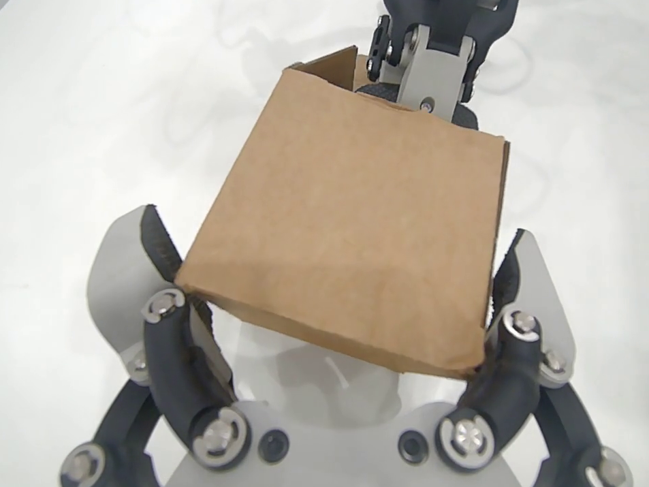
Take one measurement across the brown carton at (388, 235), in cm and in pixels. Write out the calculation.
Physical size ~ 8.7 cm
Opposite edges: (229, 172), (490, 275)
Size in the image = sqrt((490 - 229)**2 + (275 - 172)**2) = 281 px
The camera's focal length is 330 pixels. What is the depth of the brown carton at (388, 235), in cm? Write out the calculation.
Depth = focal length * physical size / size in the image = 330 * 8.7 / 281 = 10.2 cm
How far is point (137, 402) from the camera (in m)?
0.075
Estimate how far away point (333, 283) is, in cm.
9.4
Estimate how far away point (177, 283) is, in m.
0.086
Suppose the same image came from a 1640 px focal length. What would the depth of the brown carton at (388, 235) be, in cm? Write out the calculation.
Depth = focal length * physical size / size in the image = 1640 * 8.7 / 281 = 50.8 cm
